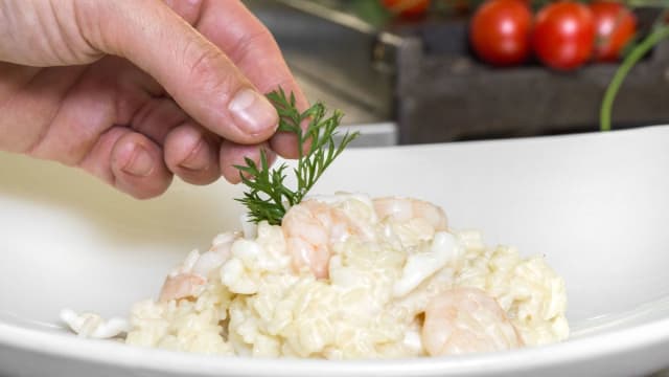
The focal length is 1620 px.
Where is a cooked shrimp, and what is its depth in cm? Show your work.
Location: (466, 324)
Edge pixels: (424, 320), (515, 329)
Size in the image = sqrt((515 - 424)^2 + (329 - 320)^2) = 91 px
True size ≈ 2.8 cm
Distance = focal length * true size / size in the image = 1620 * 2.8 / 91 = 49.8 cm
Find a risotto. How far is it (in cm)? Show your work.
Location: (346, 290)
Edge pixels: (62, 315), (563, 282)
Size in the image = sqrt((563 - 62)^2 + (315 - 282)^2) = 502 px
True size ≈ 15.9 cm
Distance = focal length * true size / size in the image = 1620 * 15.9 / 502 = 51.3 cm
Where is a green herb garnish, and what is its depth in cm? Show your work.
Location: (307, 163)
Edge pixels: (252, 220), (325, 108)
Size in the image = sqrt((325 - 252)^2 + (220 - 108)^2) = 134 px
True size ≈ 4.6 cm
Distance = focal length * true size / size in the image = 1620 * 4.6 / 134 = 55.6 cm
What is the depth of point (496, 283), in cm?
52.4
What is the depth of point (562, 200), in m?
0.646
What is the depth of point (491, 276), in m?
0.525
